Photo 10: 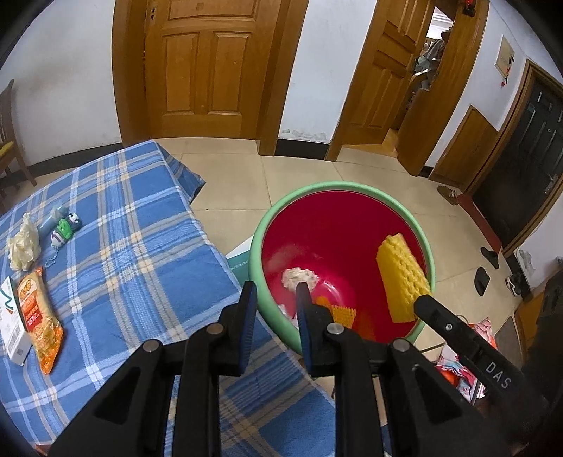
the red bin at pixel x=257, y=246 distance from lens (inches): 8.9
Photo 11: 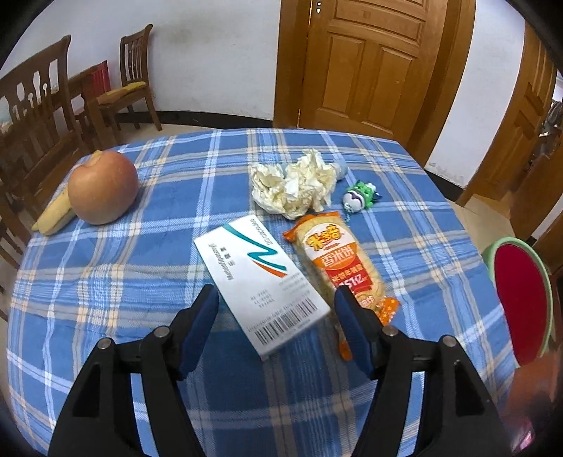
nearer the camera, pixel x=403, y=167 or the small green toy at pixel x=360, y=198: small green toy at pixel x=360, y=198
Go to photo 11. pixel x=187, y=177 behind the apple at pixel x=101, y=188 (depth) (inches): 3.0
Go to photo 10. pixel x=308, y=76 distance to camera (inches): 36.6
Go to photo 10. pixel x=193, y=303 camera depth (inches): 6.1
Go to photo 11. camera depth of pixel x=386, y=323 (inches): 4.7
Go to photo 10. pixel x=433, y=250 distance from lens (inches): 42.1
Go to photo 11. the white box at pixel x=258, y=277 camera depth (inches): 5.0
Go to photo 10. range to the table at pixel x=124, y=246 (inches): 6.6
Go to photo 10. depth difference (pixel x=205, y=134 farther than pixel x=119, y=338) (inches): 47.5
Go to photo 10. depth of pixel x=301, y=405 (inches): 4.6
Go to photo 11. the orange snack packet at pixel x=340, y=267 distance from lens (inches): 5.2
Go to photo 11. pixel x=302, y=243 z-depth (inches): 5.7
